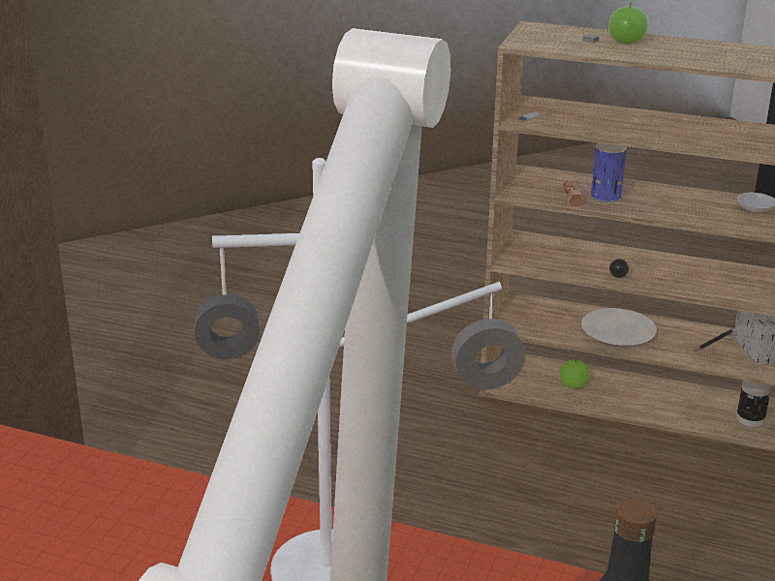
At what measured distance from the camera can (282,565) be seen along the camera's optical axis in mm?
1276

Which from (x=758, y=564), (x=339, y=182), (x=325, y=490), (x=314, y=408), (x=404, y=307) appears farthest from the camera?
(x=758, y=564)

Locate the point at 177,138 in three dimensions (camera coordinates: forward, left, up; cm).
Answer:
(361.7, 62.5, 45.2)

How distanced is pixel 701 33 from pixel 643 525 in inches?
147.77

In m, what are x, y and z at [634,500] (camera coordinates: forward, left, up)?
(0.919, -0.187, -0.159)

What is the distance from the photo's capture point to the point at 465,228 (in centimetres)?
371.3

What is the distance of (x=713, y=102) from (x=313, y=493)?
2654 millimetres

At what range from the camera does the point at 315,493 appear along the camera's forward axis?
8.404 feet

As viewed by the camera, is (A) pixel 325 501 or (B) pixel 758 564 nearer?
(A) pixel 325 501

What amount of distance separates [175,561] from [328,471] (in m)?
0.217

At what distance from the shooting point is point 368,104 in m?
0.762

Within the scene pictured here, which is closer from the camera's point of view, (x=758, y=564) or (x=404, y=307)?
(x=404, y=307)

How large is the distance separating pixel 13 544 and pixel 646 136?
5.389ft

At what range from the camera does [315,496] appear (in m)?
2.553

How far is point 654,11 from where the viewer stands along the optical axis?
421.9cm

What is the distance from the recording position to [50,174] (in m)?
3.487

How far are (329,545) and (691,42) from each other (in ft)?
5.420

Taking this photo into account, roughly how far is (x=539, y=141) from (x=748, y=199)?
65.18 inches

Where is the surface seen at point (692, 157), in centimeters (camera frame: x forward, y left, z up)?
(423.6, -106.3, 46.5)

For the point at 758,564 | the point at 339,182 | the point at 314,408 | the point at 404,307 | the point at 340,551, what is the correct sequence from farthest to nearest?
1. the point at 758,564
2. the point at 340,551
3. the point at 404,307
4. the point at 339,182
5. the point at 314,408

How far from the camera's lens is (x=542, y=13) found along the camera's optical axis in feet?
13.159

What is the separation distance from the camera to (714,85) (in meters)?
4.497
